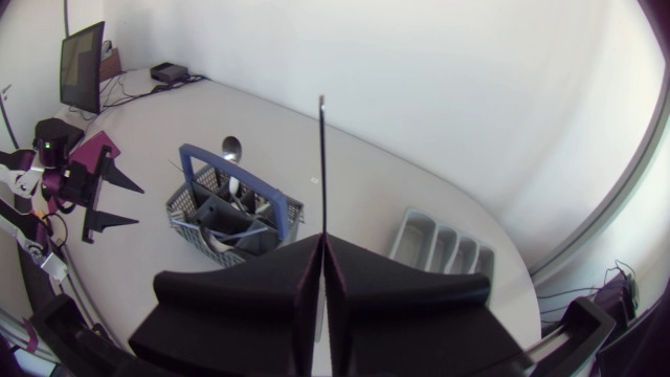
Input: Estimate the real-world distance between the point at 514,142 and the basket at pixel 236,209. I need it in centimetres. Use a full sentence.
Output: The straight-line distance between the point at 514,142 and the basket at pixel 236,209 is 76.6 cm.
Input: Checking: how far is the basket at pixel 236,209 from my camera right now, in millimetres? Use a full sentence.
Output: The estimated depth of the basket at pixel 236,209 from the camera is 383 mm.
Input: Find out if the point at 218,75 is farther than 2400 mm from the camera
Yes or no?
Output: No
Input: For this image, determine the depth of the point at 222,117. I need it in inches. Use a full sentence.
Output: Seen from the camera, the point at 222,117 lies at a depth of 30.6 in.
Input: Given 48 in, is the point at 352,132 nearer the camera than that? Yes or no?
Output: Yes
